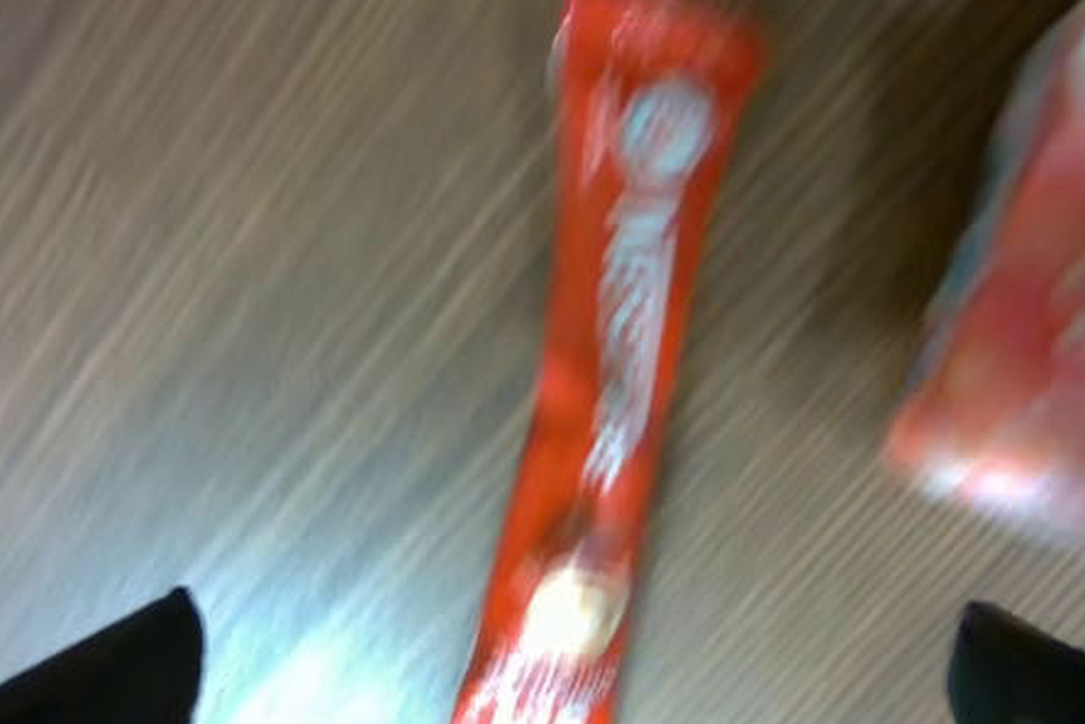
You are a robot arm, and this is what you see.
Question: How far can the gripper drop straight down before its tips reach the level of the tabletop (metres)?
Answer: 0.054 m

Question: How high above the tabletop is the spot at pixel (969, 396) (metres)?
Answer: 0.027 m

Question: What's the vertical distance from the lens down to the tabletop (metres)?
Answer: 0.143 m

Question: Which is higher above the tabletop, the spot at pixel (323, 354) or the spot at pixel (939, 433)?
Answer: the spot at pixel (939, 433)

